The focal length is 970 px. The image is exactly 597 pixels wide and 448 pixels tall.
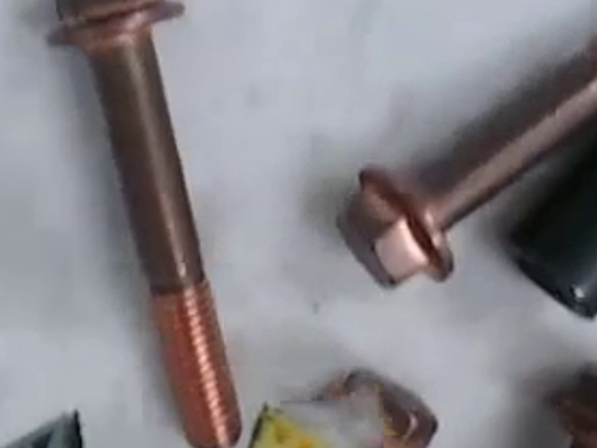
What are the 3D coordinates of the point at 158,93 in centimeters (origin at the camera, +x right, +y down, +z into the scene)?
(-2.1, -2.0, 14.5)

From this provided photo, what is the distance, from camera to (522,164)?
0.15 metres

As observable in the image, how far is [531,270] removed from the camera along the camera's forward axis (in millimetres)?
163

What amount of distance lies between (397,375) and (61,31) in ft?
0.27

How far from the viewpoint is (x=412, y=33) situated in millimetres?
160

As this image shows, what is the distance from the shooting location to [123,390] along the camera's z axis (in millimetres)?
162

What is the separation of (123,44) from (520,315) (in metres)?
0.08

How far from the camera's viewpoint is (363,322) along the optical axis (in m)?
0.17

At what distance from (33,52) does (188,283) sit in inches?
1.72

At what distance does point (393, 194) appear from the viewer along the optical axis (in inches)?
5.92

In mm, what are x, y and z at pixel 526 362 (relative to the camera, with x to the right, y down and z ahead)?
(39, 24, 176)

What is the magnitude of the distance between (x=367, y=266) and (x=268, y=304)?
18mm

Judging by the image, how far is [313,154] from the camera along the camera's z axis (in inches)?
6.33

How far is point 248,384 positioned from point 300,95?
50 millimetres

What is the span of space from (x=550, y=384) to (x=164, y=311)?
0.07 meters

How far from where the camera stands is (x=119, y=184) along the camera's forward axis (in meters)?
0.15

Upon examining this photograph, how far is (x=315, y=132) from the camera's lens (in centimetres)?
16.0

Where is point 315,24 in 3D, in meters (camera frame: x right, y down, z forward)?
(0.003, -0.032, 0.157)
